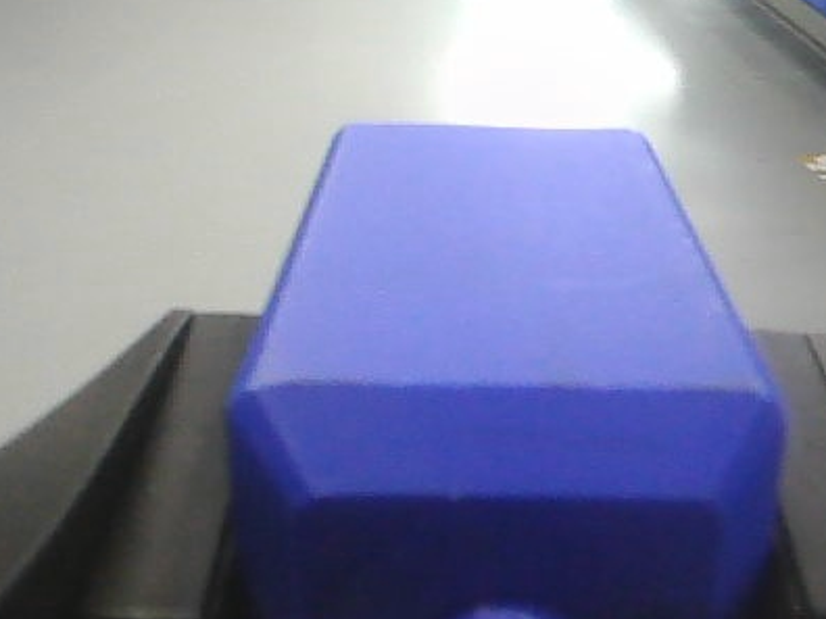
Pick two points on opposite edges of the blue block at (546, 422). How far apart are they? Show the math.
Actual size: about 4.1 cm
Endpoints: (230, 422), (783, 422)
Apparent size = 783 - 230 = 553 px
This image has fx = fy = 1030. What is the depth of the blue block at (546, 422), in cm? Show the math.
Distance from the camera = focal length * actual size / apparent size = 1030 * 4.1 / 553 = 7.6 cm
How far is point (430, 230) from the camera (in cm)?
10.1
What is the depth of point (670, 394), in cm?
7.7
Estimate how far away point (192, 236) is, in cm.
189.7
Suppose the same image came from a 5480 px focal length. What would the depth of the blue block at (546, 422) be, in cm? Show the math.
Distance from the camera = focal length * actual size / apparent size = 5480 * 4.1 / 553 = 40.6 cm
